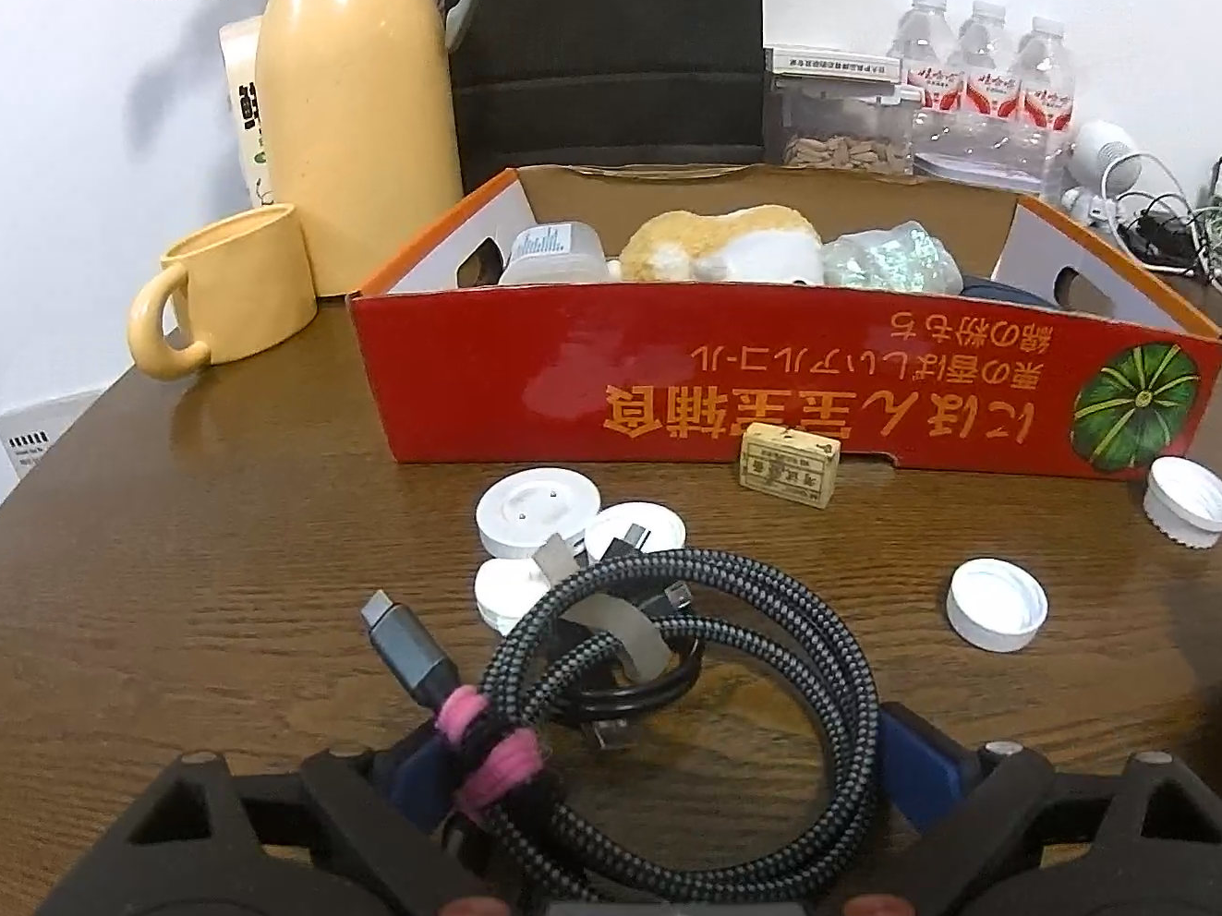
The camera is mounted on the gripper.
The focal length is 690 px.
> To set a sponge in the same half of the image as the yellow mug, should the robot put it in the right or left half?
left
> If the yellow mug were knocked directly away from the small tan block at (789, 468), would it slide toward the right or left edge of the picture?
left
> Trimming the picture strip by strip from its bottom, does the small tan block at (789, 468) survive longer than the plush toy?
no
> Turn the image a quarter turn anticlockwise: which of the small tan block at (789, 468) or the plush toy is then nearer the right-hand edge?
the small tan block
